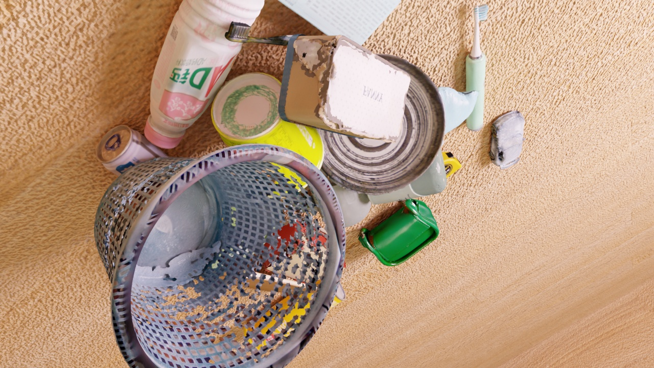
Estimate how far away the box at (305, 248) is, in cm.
77.3
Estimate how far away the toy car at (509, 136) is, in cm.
80.7
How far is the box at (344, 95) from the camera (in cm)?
49.9
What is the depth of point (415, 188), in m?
0.64
